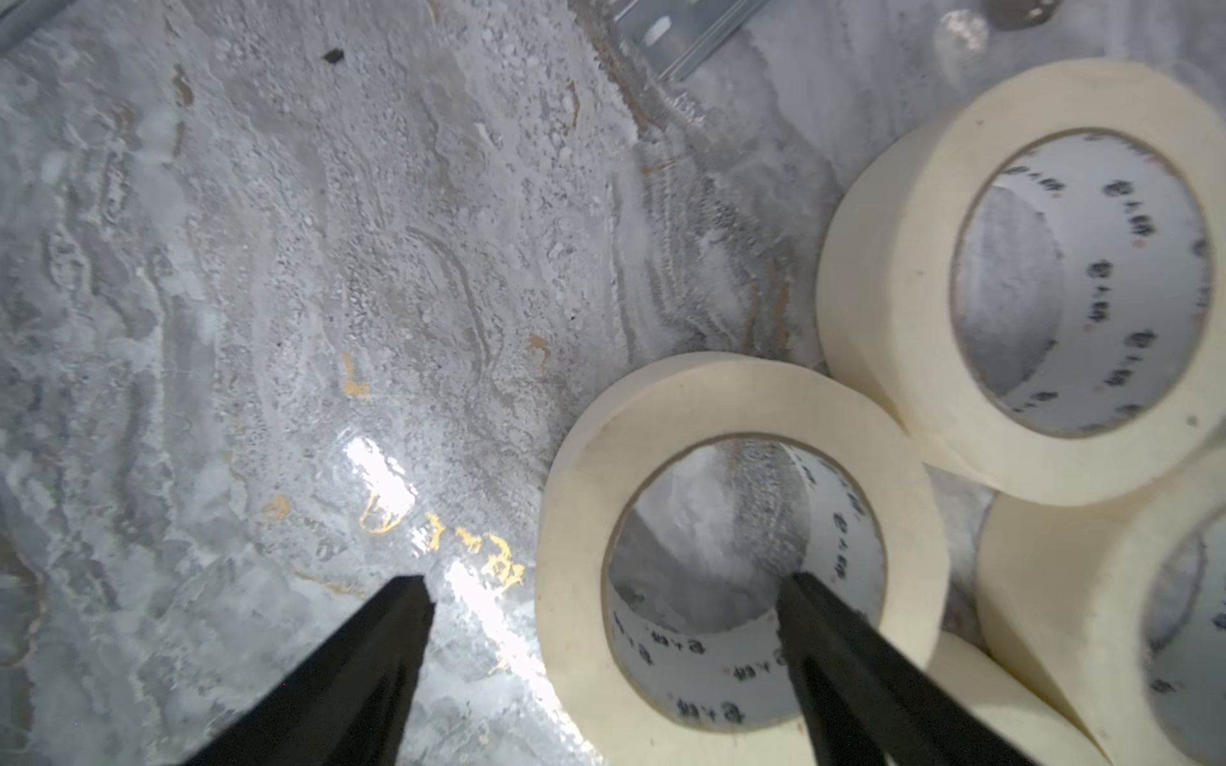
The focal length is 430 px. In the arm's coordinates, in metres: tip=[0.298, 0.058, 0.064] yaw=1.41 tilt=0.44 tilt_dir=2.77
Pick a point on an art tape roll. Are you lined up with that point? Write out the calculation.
Art tape roll: at (1092, 134)
Spot straight below the gripper: (597, 559)
Error right in the picture ≈ 0.140 m
Error up in the picture ≈ 0.108 m
Picture right, in the arm's axes = (cos(yaw), sin(yaw)) = (cos(1.41), sin(1.41)) = (0.160, 0.987)
Picture up, in the arm's axes = (-sin(yaw), cos(yaw)) = (-0.987, 0.160)
Move = error right × picture right + error up × picture up = 0.140 × (0.160, 0.987) + 0.108 × (-0.987, 0.160) = (-0.084, 0.155) m
Goal = tip + move = (0.298, 0.058) + (-0.084, 0.155) = (0.214, 0.213) m
Length of the move = √((-0.084)² + 0.155²) = 0.176 m
Lined up (within 0.02 m)? 0.176 ≥ 0.02, so no
